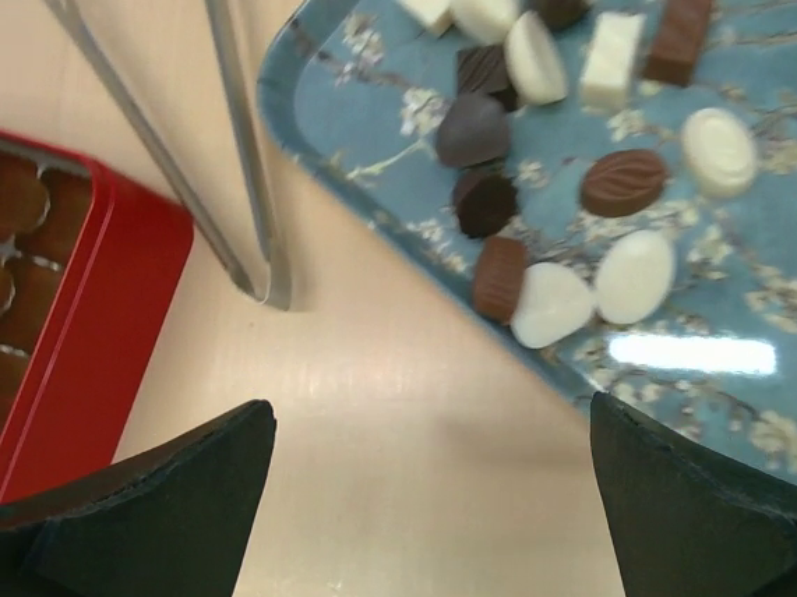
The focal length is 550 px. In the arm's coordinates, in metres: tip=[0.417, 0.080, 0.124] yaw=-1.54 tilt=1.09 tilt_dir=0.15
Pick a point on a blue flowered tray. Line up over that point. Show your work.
Blue flowered tray: pixel (764, 359)
Going straight down, the gripper lands at: (486, 424)
Error right in the picture ≈ 0.111 m
Error up in the picture ≈ 0.023 m
Picture right, in the arm's axes = (cos(yaw), sin(yaw)) = (cos(-1.54), sin(-1.54)) = (0.031, -1.000)
Picture up, in the arm's axes = (-sin(yaw), cos(yaw)) = (1.000, 0.031)
Move = error right × picture right + error up × picture up = 0.111 × (0.031, -1.000) + 0.023 × (1.000, 0.031) = (0.026, -0.110) m
Goal = tip + move = (0.417, 0.080) + (0.026, -0.110) = (0.443, -0.030) m
Distance to move = √(0.026² + (-0.110)²) = 0.113 m
Already lined up (within 0.02 m)? 0.113 ≥ 0.02, so no
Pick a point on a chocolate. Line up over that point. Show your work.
Chocolate: pixel (472, 133)
Going straight down, the gripper lands at: (486, 424)
Error right in the picture ≈ 0.003 m
Error up in the picture ≈ 0.118 m
Picture right, in the arm's axes = (cos(yaw), sin(yaw)) = (cos(-1.54), sin(-1.54)) = (0.031, -1.000)
Picture up, in the arm's axes = (-sin(yaw), cos(yaw)) = (1.000, 0.031)
Move = error right × picture right + error up × picture up = 0.003 × (0.031, -1.000) + 0.118 × (1.000, 0.031) = (0.118, 0.001) m
Goal = tip + move = (0.417, 0.080) + (0.118, 0.001) = (0.535, 0.081) m
Distance to move = √(0.118² + 0.001²) = 0.118 m
Already lined up (within 0.02 m)? 0.118 ≥ 0.02, so no
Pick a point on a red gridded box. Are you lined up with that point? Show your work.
Red gridded box: pixel (73, 403)
Going straight down, the gripper lands at: (486, 424)
Error right in the picture ≈ -0.188 m
Error up in the picture ≈ 0.012 m
Picture right, in the arm's axes = (cos(yaw), sin(yaw)) = (cos(-1.54), sin(-1.54)) = (0.031, -1.000)
Picture up, in the arm's axes = (-sin(yaw), cos(yaw)) = (1.000, 0.031)
Move = error right × picture right + error up × picture up = -0.188 × (0.031, -1.000) + 0.012 × (1.000, 0.031) = (0.006, 0.188) m
Goal = tip + move = (0.417, 0.080) + (0.006, 0.188) = (0.423, 0.268) m
Distance to move = √(0.006² + 0.188²) = 0.188 m
Lined up (within 0.02 m)? 0.188 ≥ 0.02, so no
